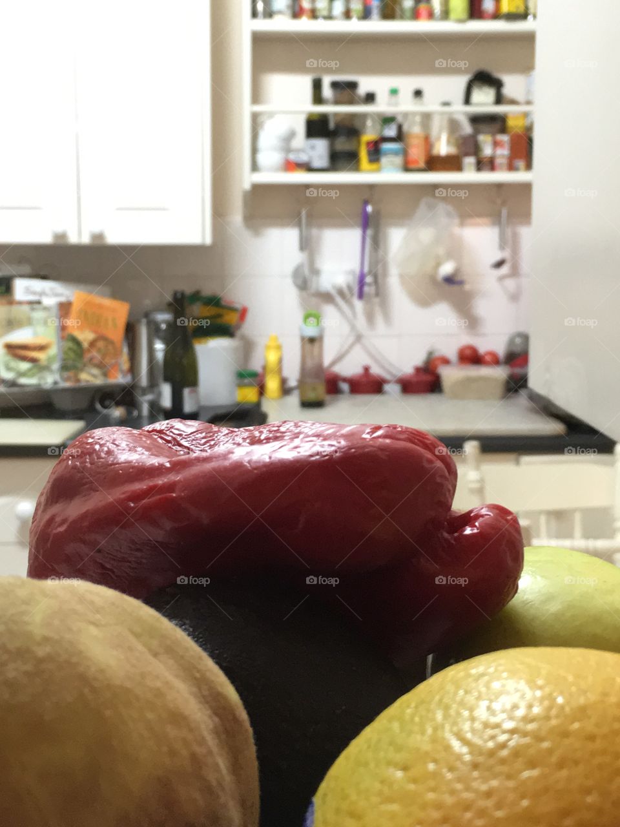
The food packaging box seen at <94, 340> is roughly 0.5 ft across.
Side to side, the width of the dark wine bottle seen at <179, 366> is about 0.3 ft.
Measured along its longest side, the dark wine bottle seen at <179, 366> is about 1.0 ft.
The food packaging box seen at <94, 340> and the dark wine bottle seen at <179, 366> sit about 0.7 ft from each other.
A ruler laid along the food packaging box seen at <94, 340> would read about 0.7 ft.
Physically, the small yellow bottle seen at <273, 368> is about 0.6 ft in length.
